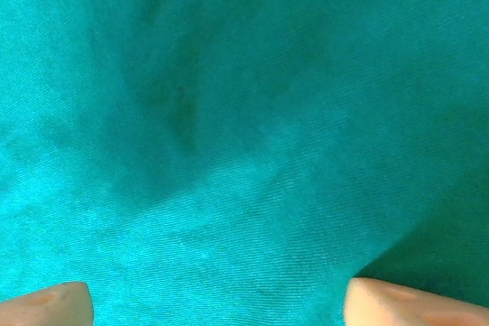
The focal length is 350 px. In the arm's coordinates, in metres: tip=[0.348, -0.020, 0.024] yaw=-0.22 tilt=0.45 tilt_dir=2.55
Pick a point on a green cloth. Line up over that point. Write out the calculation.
Green cloth: at (213, 135)
Where the gripper would land: (237, 269)
Offset right in the image ≈ -0.006 m
Offset up in the image ≈ 0.041 m
Image right, in the arm's axes = (cos(yaw), sin(yaw)) = (cos(-0.22), sin(-0.22)) = (0.976, -0.218)
Image up, in the arm's axes = (-sin(yaw), cos(yaw)) = (0.218, 0.976)
Move = offset right × image right + offset up × image up = -0.006 × (0.976, -0.218) + 0.041 × (0.218, 0.976) = (0.003, 0.041) m
New position = tip + move = (0.348, -0.020) + (0.003, 0.041) = (0.351, 0.021) m
Distance to move = √(0.003² + 0.041²) = 0.041 m
Lined up before moving (within 0.02 m)? 0.041 ≥ 0.02, so no
